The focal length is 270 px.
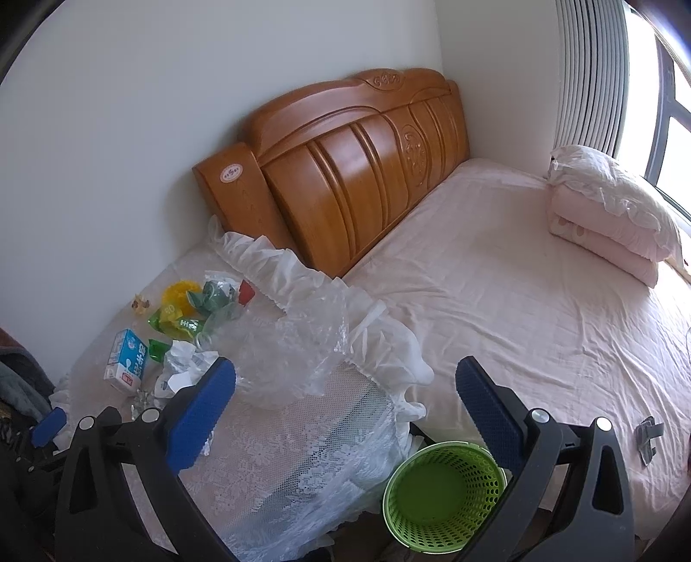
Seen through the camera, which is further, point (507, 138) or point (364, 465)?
point (507, 138)

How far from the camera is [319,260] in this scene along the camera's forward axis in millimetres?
764

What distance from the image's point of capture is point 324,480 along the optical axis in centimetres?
25.5

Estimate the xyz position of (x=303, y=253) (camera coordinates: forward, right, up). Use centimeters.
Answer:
(73.4, -11.5, 8.8)

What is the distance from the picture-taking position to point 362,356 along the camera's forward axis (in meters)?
0.334

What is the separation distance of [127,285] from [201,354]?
421 mm

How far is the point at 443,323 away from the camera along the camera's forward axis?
69.6 centimetres

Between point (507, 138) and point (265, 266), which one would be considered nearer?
point (265, 266)

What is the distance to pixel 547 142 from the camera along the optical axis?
1029 mm

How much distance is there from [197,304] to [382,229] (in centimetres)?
71.3

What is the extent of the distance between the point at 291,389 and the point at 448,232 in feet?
2.772

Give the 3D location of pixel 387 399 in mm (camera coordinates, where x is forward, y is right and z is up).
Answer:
(316, 54, -146)

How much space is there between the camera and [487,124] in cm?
121.4

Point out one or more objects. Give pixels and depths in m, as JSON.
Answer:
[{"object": "green basket", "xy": [445, 493], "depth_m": 0.504}]

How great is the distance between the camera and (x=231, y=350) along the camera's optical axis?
379 millimetres

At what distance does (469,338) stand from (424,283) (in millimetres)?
225

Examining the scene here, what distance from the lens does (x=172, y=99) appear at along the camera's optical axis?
0.415 metres

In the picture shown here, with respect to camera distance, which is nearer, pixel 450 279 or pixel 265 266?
pixel 265 266
